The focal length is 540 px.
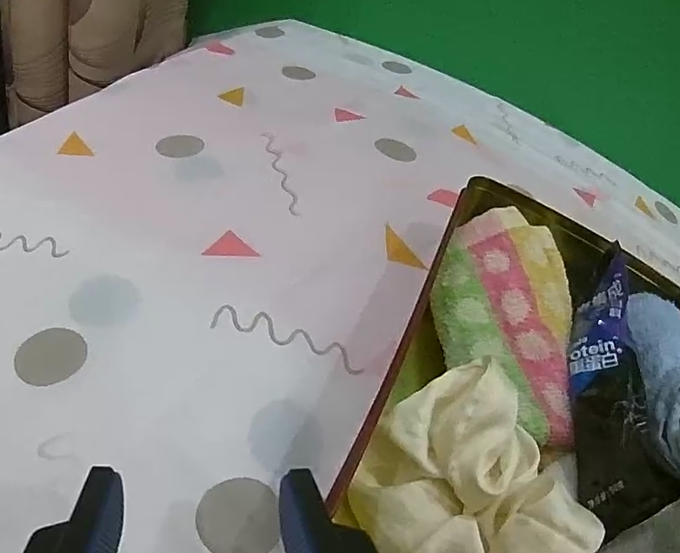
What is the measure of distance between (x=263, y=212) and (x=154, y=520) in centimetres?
18.1

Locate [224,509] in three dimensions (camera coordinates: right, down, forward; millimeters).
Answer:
(-37, 80, 168)

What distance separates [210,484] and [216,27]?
0.647 metres

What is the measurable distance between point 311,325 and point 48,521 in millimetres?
139

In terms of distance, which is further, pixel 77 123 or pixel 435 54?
pixel 435 54

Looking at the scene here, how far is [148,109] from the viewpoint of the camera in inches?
14.28

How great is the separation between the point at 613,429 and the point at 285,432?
0.125 metres

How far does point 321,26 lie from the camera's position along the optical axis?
59.8 centimetres

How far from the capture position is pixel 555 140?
499mm

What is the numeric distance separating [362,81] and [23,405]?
409 millimetres

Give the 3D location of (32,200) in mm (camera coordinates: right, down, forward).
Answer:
(-171, -47, 264)

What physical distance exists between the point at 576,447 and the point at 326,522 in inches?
5.09

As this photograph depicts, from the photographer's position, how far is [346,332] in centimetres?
24.2

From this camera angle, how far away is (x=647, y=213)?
1.468 feet

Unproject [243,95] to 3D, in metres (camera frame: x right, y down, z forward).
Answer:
(-0.071, -0.146, 0.405)

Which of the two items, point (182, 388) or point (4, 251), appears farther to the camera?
point (4, 251)

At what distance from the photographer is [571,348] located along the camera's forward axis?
21.3cm

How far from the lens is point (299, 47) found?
519mm

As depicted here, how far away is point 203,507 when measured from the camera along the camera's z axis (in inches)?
6.55

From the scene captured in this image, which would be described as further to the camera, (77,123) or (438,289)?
(77,123)

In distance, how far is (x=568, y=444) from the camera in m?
0.189

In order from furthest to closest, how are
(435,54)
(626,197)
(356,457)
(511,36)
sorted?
(435,54), (511,36), (626,197), (356,457)

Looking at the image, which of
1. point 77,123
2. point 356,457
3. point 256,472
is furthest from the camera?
point 77,123
